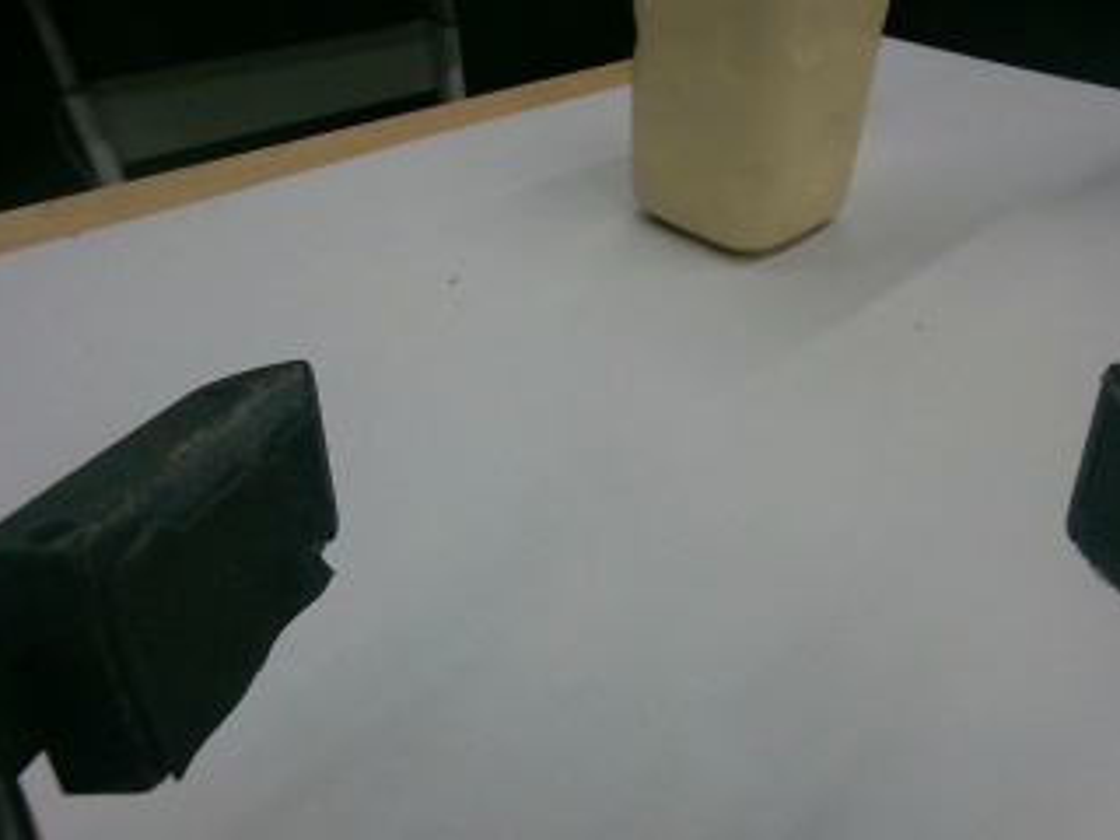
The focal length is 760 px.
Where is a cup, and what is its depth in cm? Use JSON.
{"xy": [757, 113], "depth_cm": 28.7}
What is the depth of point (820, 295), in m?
0.31
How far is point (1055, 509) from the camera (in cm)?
22.2
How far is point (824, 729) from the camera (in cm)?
16.7
